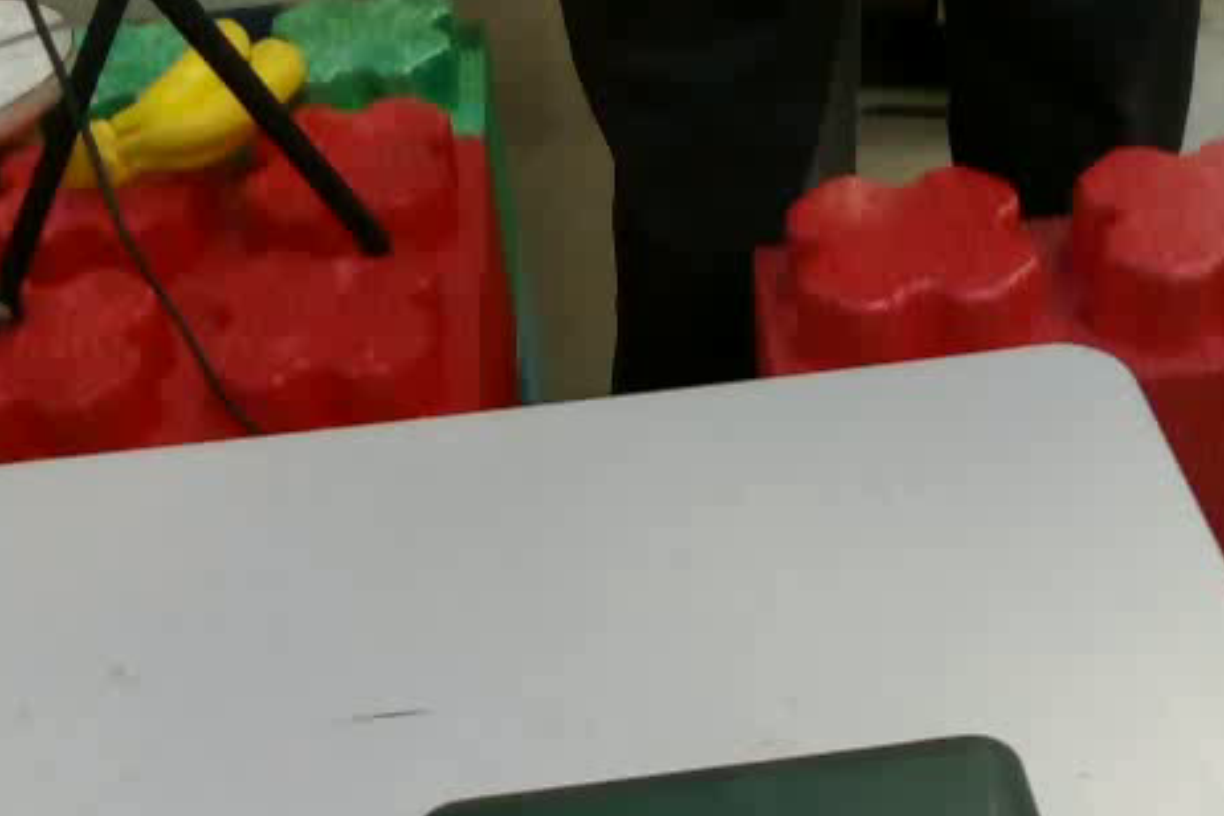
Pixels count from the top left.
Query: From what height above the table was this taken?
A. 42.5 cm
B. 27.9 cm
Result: A
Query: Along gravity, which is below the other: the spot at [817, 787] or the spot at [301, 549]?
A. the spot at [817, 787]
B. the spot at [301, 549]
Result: B
